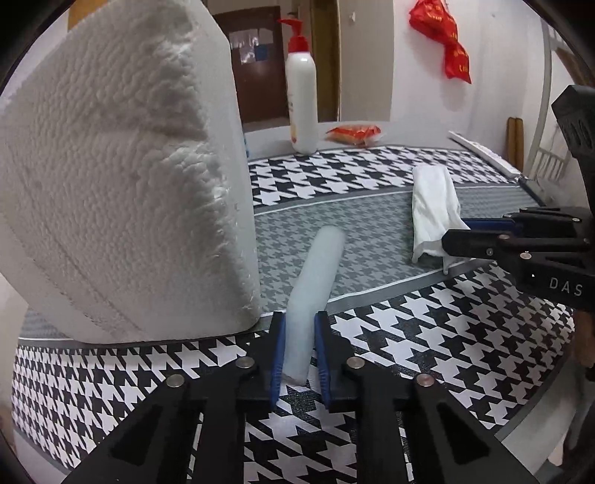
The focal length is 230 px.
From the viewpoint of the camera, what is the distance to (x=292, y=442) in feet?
0.282

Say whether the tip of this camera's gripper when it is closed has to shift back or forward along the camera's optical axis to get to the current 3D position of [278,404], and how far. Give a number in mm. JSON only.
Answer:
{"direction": "back", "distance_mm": 30}

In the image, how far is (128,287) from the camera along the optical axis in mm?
81

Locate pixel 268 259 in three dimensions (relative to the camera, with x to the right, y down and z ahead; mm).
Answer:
(-23, 0, 168)

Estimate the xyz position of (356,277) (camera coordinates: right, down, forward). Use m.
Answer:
(0.039, 0.013, 0.152)

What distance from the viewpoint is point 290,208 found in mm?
209

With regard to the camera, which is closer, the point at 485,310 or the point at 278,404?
the point at 278,404

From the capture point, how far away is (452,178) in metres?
0.246

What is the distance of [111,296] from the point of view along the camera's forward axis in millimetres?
82

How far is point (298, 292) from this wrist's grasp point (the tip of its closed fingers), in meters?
0.016

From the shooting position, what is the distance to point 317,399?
10.1 centimetres

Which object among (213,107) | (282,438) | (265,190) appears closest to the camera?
(213,107)

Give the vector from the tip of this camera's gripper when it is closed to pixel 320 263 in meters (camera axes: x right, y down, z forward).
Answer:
(0.014, -0.032, 0.020)

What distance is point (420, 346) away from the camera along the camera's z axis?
0.115m

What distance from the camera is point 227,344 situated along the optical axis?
125 mm

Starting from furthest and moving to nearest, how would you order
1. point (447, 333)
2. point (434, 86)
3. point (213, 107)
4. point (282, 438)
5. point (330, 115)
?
1. point (330, 115)
2. point (434, 86)
3. point (447, 333)
4. point (282, 438)
5. point (213, 107)

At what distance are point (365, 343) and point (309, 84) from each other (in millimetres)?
281

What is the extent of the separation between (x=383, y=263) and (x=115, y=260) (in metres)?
0.161

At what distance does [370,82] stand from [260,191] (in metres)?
1.497

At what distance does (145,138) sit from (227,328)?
0.338 ft

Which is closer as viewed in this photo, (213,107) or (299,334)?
(213,107)

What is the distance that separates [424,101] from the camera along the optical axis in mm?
1005

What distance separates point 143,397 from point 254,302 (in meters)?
0.098

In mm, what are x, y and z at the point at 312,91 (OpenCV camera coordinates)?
(16, -207, 229)

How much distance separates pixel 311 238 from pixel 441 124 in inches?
63.25

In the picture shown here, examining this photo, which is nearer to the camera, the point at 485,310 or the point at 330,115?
the point at 485,310

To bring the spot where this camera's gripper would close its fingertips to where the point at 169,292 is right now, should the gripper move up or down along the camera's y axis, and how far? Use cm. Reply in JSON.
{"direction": "up", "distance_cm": 2.0}
